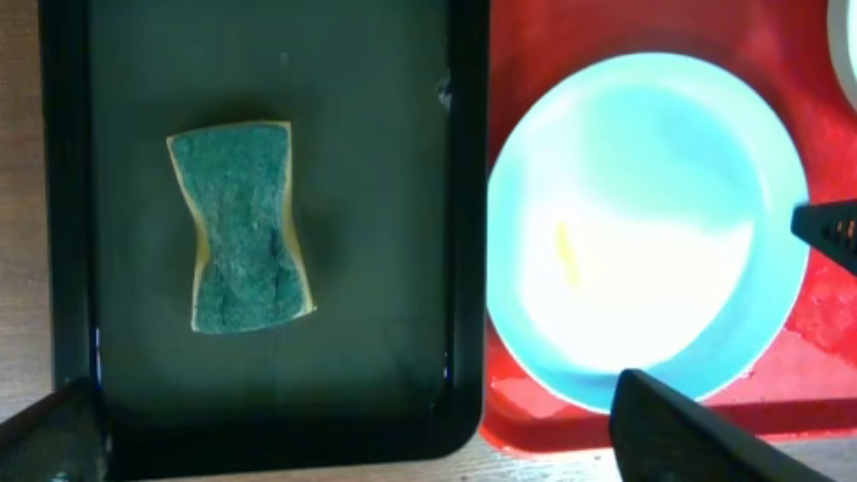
**What distance is the dark green tray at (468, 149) from the robot's fingertips? Give it in millimeters. Roughly is fine.**
194 mm

**What distance is the sponge from the robot's fingertips? Give it in millimeters. Roughly is fine.**
167 mm

